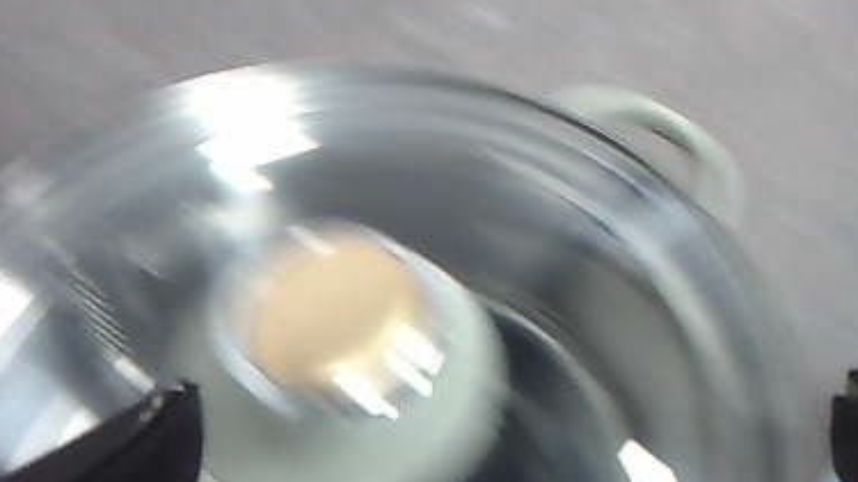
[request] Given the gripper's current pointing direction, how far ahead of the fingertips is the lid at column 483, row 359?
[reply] 4.1 in
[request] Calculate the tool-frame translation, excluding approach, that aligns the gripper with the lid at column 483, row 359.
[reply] 0.4 in left, then 2.0 in down
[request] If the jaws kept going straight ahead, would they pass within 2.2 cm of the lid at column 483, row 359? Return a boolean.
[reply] false
